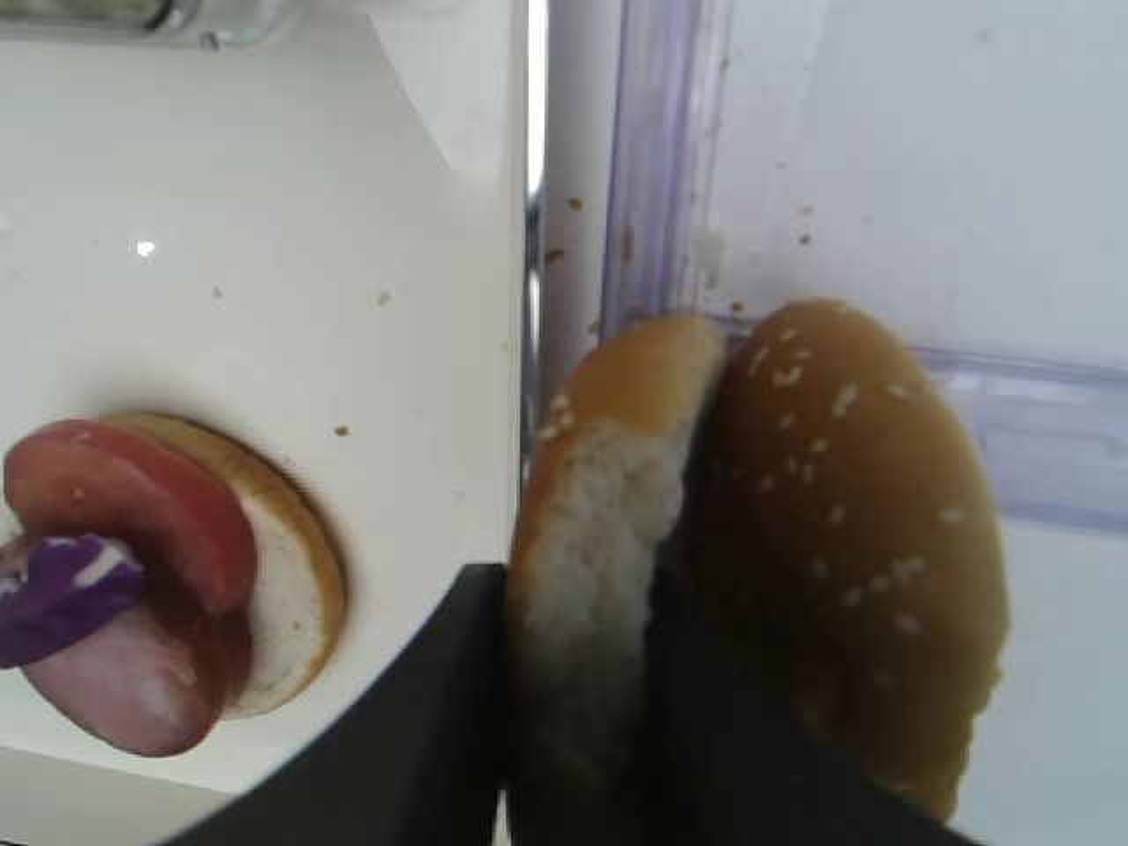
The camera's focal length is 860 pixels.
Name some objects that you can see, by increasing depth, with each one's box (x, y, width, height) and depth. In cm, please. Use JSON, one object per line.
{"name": "bread slice", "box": [508, 315, 215, 529], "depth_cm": 9.3}
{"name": "clear plastic tray", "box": [603, 0, 525, 534], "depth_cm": 15.1}
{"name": "purple cabbage piece", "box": [0, 536, 146, 132], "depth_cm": 17.8}
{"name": "white tray", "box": [0, 11, 525, 782], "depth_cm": 18.0}
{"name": "red tomato slice", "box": [4, 419, 253, 198], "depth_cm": 18.5}
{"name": "bread slice", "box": [108, 412, 237, 307], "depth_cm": 20.3}

